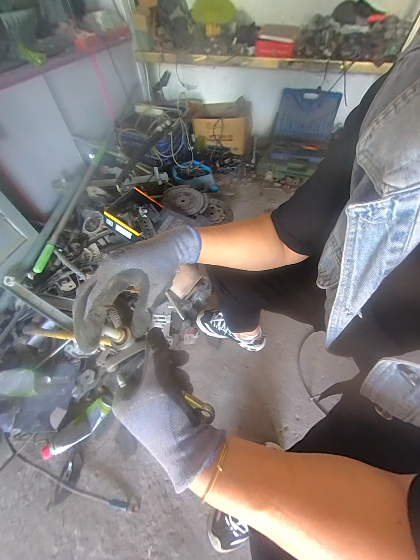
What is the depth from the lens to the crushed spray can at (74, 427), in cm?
65.4
